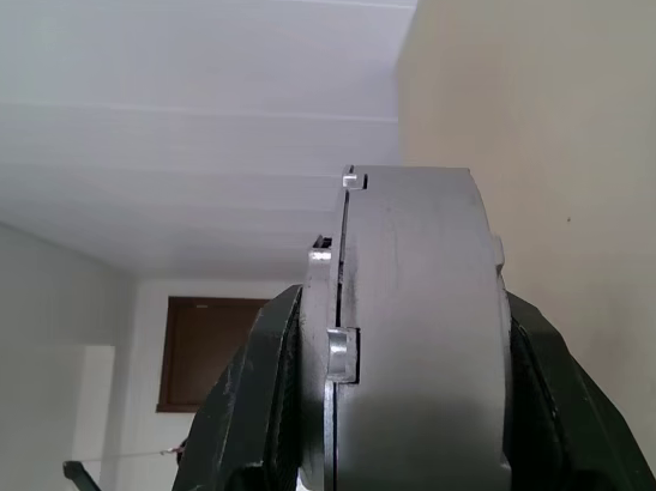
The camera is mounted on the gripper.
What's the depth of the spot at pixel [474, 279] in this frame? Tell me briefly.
It's about 7.2 cm away.
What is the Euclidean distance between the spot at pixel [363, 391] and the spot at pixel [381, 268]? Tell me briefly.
1.9 cm
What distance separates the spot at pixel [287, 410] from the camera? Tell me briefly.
Its depth is about 6.9 cm.
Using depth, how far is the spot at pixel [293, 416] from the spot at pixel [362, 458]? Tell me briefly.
Straight line: 1.3 cm.
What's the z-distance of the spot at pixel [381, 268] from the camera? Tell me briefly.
The camera is 7.4 cm from the spot at pixel [381, 268].
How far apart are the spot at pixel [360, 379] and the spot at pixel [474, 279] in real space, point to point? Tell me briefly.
approx 2.3 cm
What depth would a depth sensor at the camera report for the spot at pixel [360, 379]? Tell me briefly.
About 6.8 cm from the camera.
